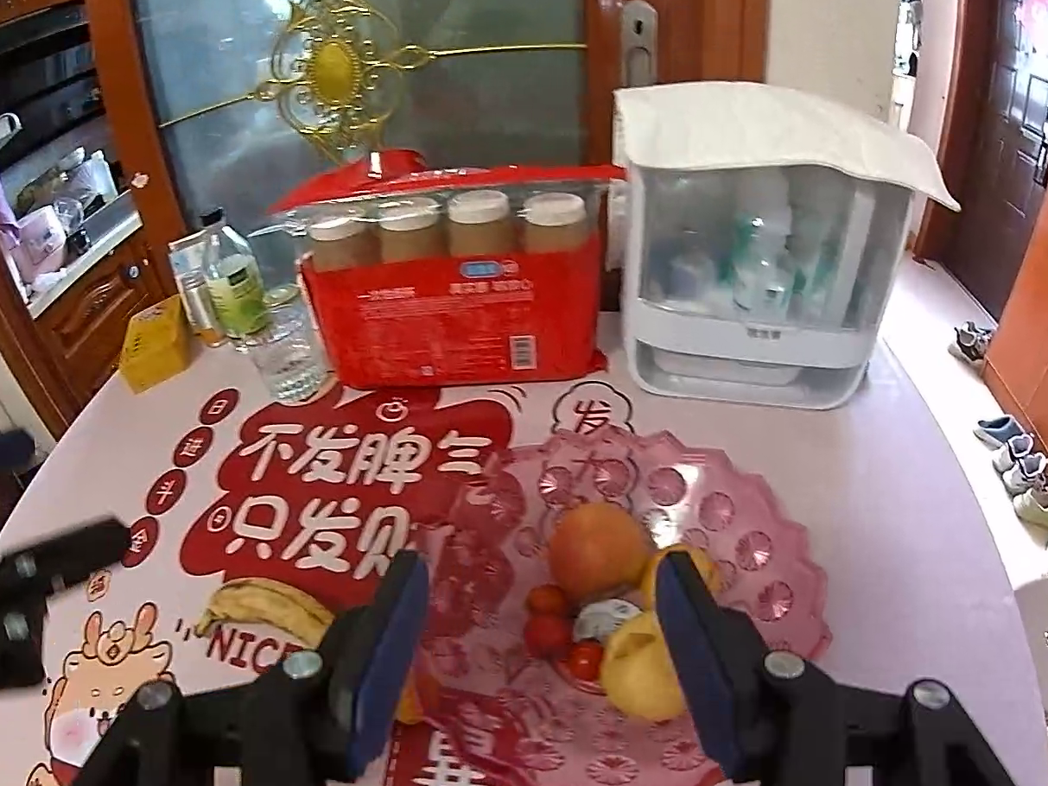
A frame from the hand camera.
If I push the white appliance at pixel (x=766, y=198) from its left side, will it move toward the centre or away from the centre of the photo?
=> away from the centre
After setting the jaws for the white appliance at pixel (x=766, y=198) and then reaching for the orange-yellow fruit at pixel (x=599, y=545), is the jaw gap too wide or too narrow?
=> too wide
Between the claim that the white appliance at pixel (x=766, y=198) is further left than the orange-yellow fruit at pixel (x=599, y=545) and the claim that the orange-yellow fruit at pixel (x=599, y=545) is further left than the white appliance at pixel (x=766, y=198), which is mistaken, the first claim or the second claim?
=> the first claim
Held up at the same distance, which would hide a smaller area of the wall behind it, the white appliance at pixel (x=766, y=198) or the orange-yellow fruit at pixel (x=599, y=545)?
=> the orange-yellow fruit
